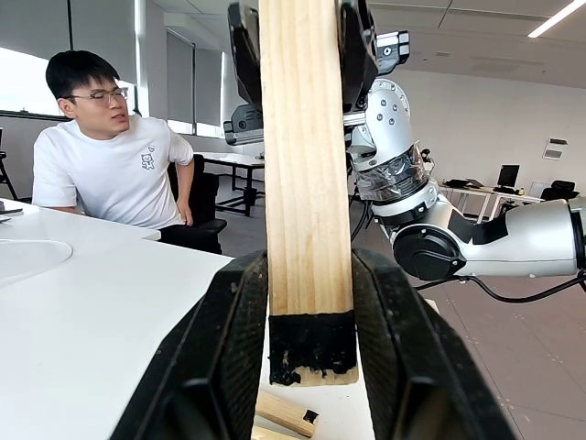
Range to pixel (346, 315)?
8.9 centimetres
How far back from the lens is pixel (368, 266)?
7.6 centimetres
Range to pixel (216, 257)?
72.8 centimetres
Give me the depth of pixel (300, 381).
9.0 centimetres
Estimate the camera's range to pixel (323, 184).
9.3 centimetres
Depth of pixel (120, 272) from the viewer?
59.2 centimetres
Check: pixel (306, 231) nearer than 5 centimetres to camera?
No
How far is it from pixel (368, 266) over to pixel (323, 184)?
3.3 centimetres
